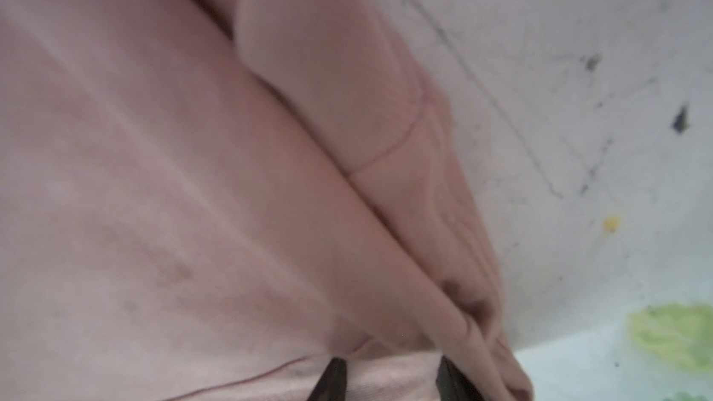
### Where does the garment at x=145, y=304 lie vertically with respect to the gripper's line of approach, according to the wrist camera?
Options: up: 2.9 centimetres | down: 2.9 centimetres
up: 2.9 centimetres

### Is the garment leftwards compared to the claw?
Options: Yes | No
Yes

